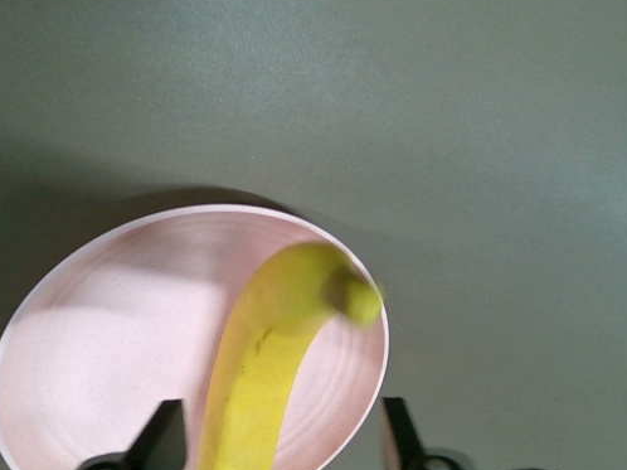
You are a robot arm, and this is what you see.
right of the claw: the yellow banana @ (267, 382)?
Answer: No
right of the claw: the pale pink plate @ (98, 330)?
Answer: No
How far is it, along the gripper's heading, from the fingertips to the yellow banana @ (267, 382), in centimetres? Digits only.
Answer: 6.2
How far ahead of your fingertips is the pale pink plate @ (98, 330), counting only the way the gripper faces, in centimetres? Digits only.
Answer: 6.4
